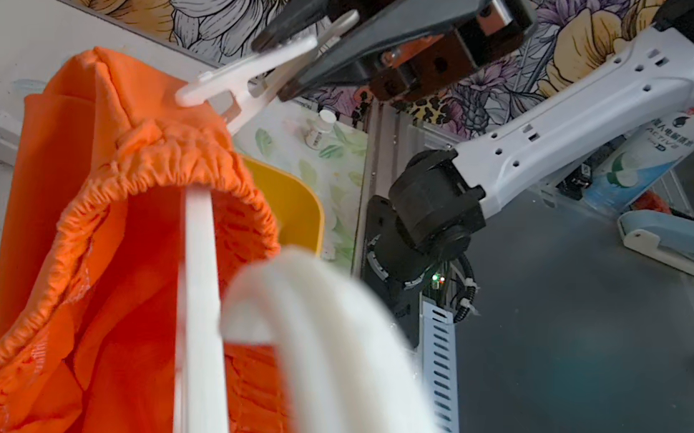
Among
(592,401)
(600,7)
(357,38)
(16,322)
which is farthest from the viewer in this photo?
(600,7)

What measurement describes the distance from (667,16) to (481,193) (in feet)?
0.637

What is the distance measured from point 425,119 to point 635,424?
18.51 inches

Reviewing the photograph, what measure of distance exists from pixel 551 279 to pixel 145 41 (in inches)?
25.90

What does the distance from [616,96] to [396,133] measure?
1.173 feet

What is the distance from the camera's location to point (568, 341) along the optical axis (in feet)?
2.254

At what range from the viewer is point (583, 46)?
30.44 inches

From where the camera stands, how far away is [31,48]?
574 millimetres

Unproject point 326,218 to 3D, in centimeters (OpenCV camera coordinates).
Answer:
(-3.2, 0.3, 63.3)

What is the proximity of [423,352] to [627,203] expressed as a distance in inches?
19.24

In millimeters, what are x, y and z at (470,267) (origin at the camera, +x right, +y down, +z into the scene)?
(145, 62, 677)

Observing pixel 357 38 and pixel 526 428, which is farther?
pixel 526 428

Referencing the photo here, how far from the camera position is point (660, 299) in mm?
827

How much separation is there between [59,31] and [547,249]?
2.489ft

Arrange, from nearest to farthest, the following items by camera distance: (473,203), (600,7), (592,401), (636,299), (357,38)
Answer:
1. (357,38)
2. (473,203)
3. (592,401)
4. (600,7)
5. (636,299)

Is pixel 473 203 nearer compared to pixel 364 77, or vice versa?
pixel 364 77

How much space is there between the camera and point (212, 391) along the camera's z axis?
80 millimetres

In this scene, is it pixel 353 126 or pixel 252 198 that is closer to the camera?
pixel 252 198

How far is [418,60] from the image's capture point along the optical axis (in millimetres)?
241

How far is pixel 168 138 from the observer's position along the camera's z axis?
0.127m

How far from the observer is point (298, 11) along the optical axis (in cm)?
17.8

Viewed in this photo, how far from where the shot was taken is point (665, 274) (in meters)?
0.873

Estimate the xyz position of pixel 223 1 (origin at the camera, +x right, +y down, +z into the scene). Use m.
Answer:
(-0.195, -0.315, 0.740)
